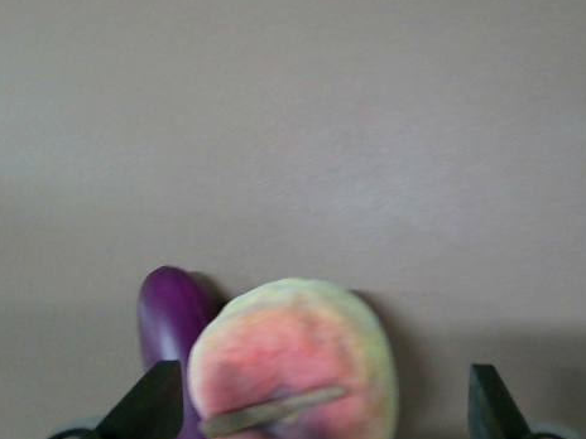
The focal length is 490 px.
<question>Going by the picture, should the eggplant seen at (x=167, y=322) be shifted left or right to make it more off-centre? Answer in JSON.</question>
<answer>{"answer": "left"}</answer>
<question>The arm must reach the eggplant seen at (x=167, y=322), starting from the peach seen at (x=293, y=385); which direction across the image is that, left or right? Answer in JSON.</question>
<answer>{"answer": "left"}</answer>
